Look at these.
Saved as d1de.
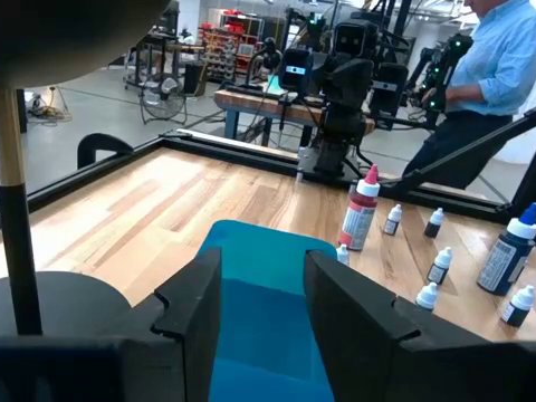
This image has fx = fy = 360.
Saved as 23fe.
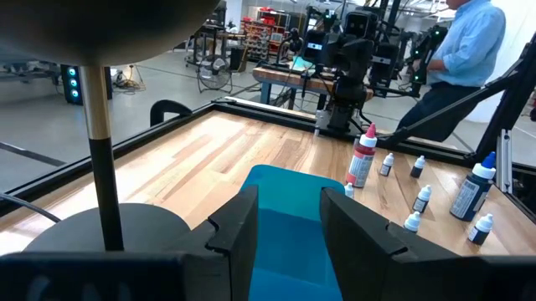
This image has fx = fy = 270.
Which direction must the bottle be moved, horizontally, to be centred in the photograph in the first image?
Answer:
left
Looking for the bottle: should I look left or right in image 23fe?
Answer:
right
